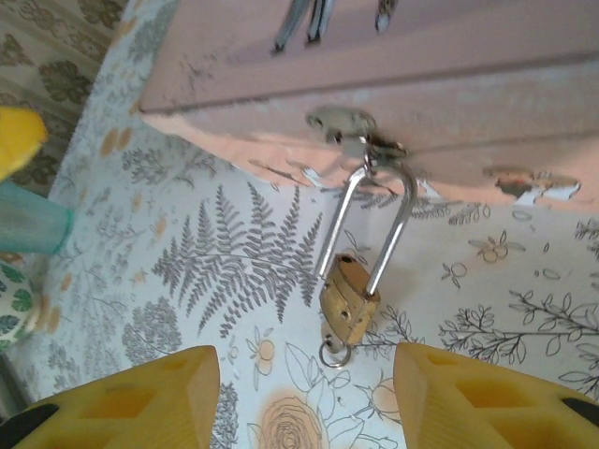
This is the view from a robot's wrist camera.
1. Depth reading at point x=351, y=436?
151 mm.
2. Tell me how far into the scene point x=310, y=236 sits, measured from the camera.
197 mm.
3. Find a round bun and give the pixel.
Can't see any round bun.
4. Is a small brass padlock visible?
Yes.
